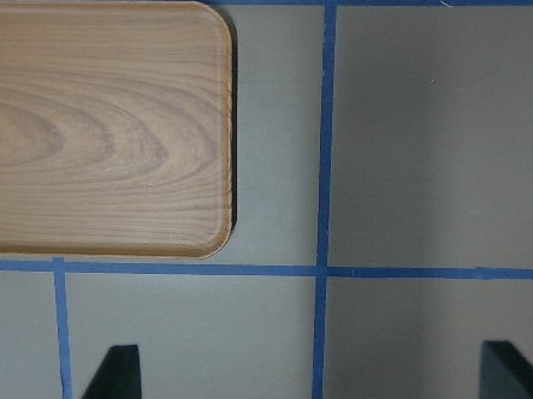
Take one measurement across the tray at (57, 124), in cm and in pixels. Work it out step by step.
Physical size ≈ 22.2 cm
Opposite edges: (53, 253), (56, 1)
Size in the image = √((56 - 53)² + (253 - 1)²) = 252 px
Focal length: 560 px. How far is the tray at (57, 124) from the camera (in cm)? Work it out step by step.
Depth = focal length · physical size / size in the image = 560 · 22.2 / 252 = 49.3 cm
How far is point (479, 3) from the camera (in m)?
0.458
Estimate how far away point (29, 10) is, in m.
0.467
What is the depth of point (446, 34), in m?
0.463
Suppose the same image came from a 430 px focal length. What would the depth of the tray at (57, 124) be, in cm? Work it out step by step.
Depth = focal length · physical size / size in the image = 430 · 22.2 / 252 = 37.9 cm
